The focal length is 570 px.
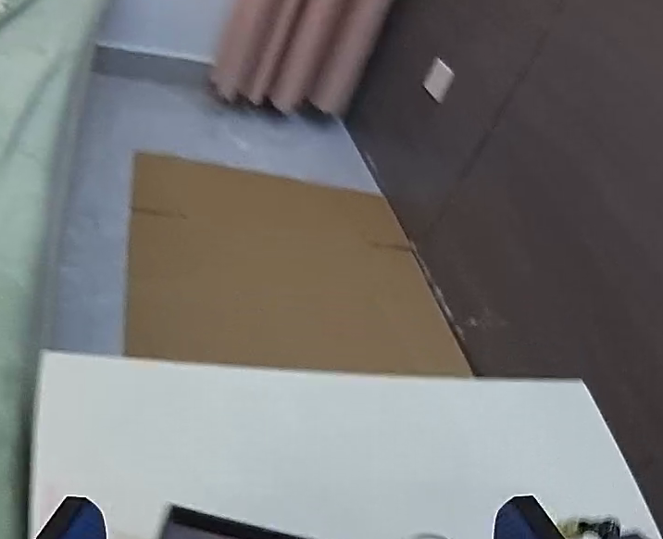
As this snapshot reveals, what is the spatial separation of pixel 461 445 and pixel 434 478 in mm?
39

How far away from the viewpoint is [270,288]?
112.3cm

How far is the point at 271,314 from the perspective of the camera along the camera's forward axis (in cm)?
106.8

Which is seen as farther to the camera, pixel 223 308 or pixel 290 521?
pixel 223 308

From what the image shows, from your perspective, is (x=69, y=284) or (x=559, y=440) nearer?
(x=559, y=440)

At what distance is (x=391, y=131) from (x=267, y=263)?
63.7 cm

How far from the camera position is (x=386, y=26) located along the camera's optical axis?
167.1cm

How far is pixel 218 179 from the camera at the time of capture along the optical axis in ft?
4.447

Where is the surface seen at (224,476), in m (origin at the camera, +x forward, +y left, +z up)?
(0.290, 0.057, -0.111)

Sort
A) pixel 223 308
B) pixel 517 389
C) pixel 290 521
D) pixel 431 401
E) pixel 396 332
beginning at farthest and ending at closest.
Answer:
pixel 396 332
pixel 223 308
pixel 517 389
pixel 431 401
pixel 290 521

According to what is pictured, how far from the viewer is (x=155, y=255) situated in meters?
1.076

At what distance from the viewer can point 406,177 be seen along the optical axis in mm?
1488

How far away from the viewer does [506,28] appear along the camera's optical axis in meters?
1.169

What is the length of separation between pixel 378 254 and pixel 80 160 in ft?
2.410

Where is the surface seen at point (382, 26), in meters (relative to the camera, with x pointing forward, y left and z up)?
(1.692, -0.168, 0.773)

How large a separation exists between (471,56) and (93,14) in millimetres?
856

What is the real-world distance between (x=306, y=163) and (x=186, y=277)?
64.1 cm

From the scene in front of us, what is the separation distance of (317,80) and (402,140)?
373 mm

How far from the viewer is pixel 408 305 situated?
4.088 feet

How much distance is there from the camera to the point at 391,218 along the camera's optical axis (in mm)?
1507

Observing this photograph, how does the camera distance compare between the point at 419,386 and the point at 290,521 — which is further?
the point at 419,386

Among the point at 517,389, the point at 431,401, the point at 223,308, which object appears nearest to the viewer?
the point at 431,401

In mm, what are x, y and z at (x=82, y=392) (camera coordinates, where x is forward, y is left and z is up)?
(292, 139, -66)
